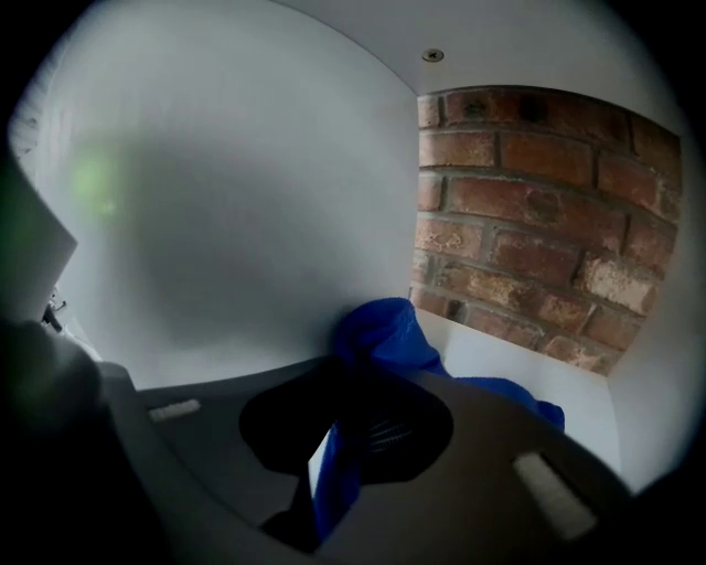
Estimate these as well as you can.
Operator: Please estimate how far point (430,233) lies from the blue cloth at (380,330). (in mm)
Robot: Just about 189mm.
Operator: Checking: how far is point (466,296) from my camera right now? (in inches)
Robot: It's about 8.8in away.
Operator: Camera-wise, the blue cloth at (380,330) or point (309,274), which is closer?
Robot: Point (309,274), by the look of it.
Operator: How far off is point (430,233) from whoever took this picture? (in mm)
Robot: 231mm.
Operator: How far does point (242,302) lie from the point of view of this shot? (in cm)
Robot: That's 6.3cm.
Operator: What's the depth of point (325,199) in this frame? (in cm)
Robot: Depth: 7.9cm.
